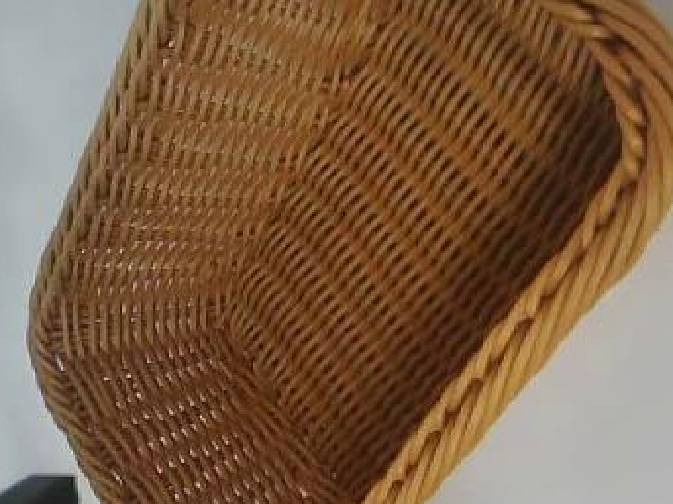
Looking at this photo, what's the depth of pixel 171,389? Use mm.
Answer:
411 mm.
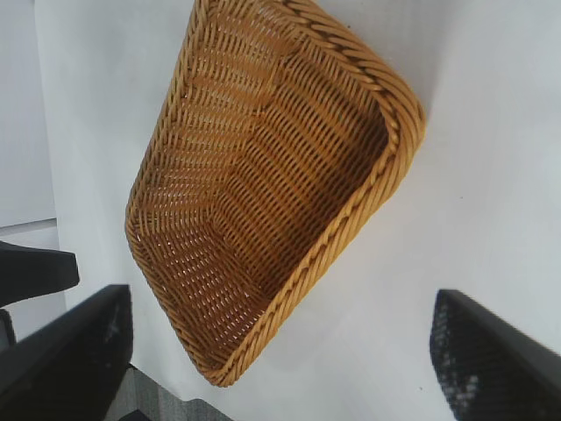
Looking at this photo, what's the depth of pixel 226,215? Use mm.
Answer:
417 mm.
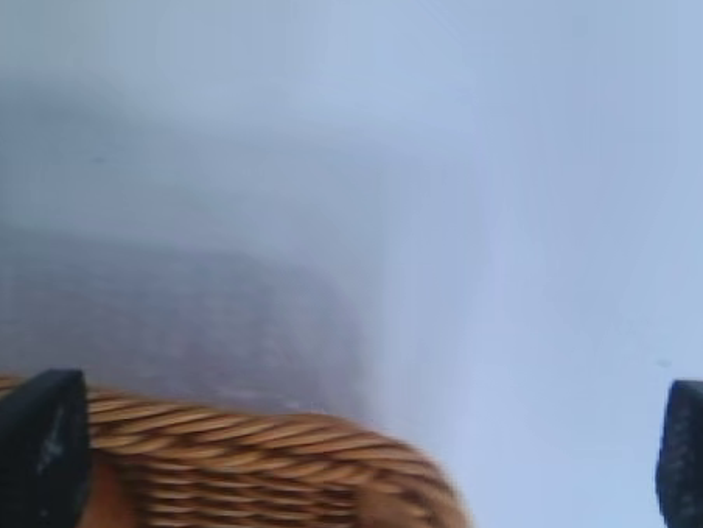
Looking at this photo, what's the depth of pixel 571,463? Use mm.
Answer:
316 mm.
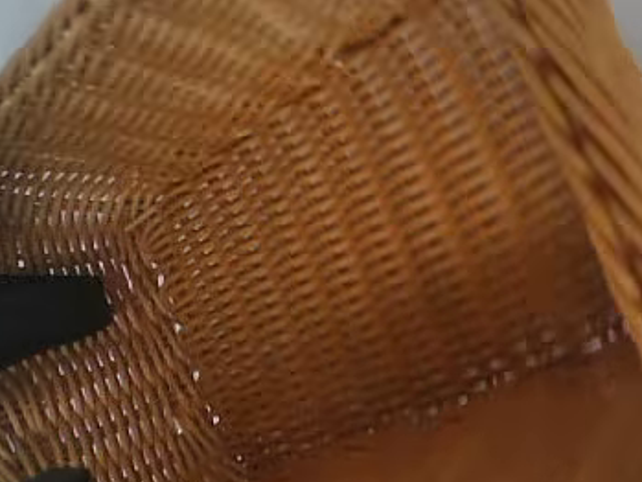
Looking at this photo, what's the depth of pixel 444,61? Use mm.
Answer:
332 mm.
